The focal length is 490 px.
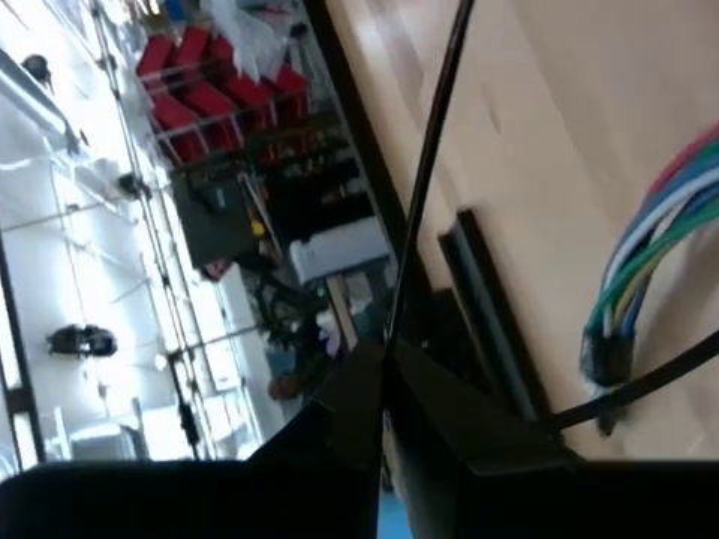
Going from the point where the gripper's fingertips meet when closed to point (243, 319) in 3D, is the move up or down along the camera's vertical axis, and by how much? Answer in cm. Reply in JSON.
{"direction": "down", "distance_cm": 33.7}

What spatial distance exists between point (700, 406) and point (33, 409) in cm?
282.1

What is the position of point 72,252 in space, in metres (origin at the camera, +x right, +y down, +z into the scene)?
(-2.034, -0.122, 3.338)

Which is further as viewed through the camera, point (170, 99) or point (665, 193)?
point (170, 99)

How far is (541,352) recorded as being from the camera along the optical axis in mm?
246

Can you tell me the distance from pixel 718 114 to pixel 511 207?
11.4 cm

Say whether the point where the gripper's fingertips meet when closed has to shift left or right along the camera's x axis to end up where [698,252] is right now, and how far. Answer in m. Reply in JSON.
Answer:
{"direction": "right", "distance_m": 0.087}

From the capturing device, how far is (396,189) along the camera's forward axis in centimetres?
41.2

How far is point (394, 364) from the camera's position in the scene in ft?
0.294

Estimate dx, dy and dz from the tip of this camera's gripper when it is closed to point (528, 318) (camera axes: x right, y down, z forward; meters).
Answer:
(0.080, 0.005, 0.140)

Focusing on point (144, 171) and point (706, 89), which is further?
point (144, 171)

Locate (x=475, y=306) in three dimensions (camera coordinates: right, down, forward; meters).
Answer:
(0.071, 0.023, 0.302)

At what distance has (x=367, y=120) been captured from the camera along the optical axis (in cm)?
42.6

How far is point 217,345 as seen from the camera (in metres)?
3.395

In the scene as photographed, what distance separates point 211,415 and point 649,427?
11.319ft

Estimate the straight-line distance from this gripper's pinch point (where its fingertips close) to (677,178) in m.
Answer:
0.086

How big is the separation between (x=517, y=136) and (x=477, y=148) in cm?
4.2

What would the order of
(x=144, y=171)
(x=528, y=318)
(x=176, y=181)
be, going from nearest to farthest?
(x=528, y=318) → (x=176, y=181) → (x=144, y=171)

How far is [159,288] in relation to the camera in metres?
3.607

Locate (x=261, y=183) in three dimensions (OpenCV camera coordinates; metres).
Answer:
(-0.560, -0.489, 2.742)

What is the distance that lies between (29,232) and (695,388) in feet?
12.567

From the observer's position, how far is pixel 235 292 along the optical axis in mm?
3459

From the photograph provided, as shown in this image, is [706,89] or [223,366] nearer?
[706,89]

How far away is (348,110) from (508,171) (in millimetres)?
240

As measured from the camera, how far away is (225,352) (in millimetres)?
3384

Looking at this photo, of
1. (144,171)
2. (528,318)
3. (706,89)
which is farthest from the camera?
(144,171)

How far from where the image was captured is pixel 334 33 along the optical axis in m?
0.440
